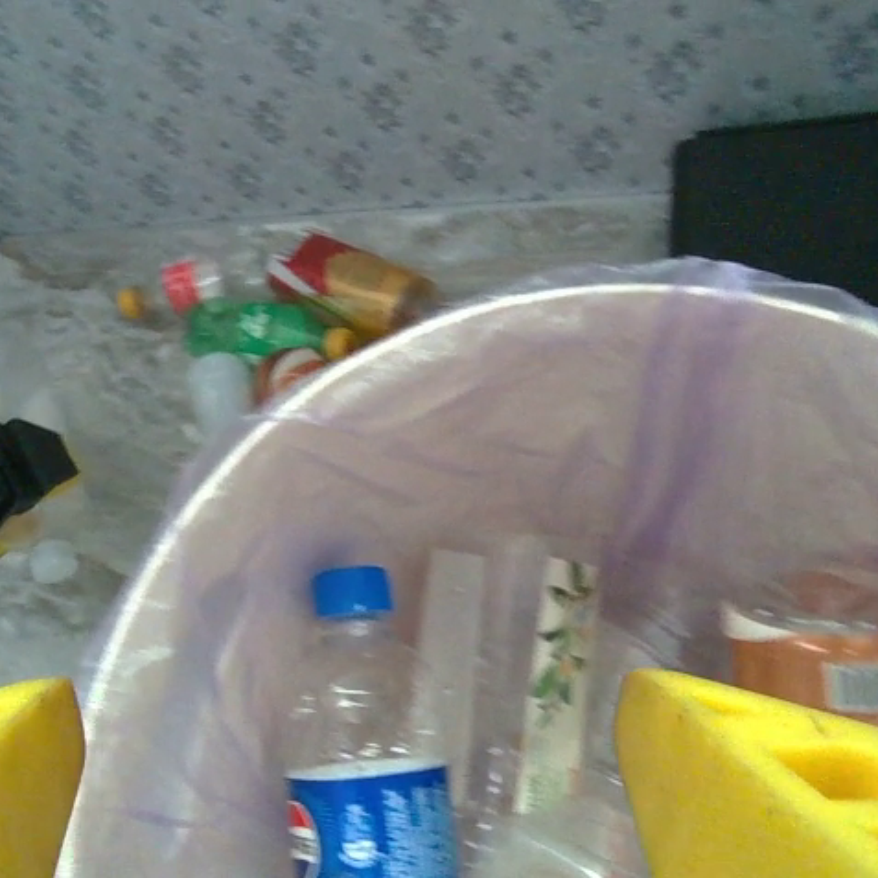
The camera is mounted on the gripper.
**Could you estimate how far the blue cap at (352,591) is from the fingertips of the gripper, in millimeters? Just the number.**
173

